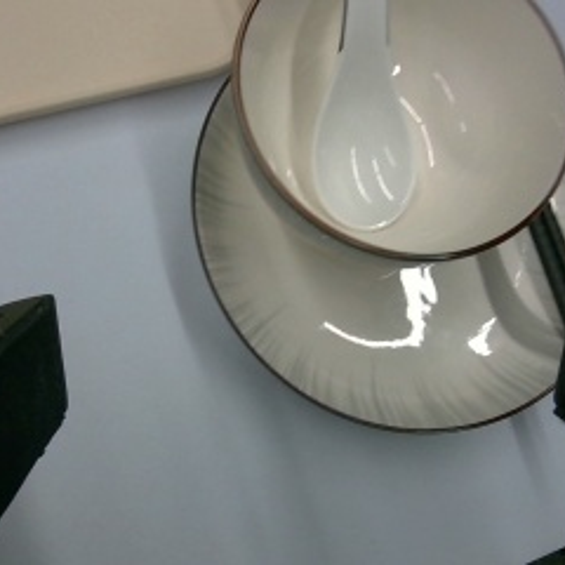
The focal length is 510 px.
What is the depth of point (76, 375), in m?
0.207
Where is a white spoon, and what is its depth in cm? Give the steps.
Position in the image: (366, 142)
Edge pixels: (320, 118), (402, 112)
Size in the image = √((402 - 320)² + (118 - 112)²) = 82 px
Physical size ≈ 3.3 cm
Distance from the camera = focal length × physical size / size in the image = 510 × 3.3 / 82 = 20.5 cm
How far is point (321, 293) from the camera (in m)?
0.218
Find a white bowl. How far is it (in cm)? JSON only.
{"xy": [424, 177], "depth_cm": 21.2}
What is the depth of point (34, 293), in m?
0.209
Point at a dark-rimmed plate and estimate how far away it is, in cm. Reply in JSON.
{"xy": [321, 354], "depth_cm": 20.8}
